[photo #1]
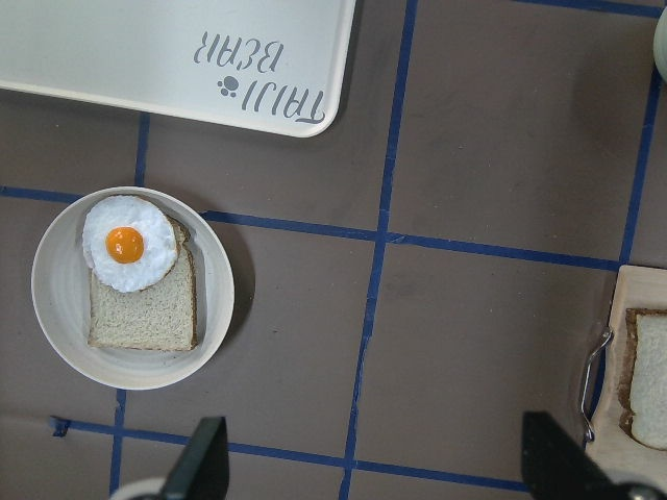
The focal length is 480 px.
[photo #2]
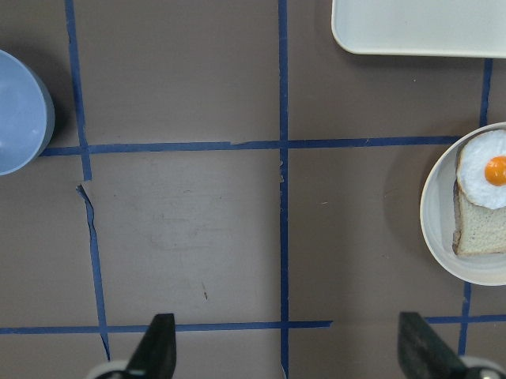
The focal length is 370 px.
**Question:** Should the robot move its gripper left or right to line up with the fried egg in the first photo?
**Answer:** left

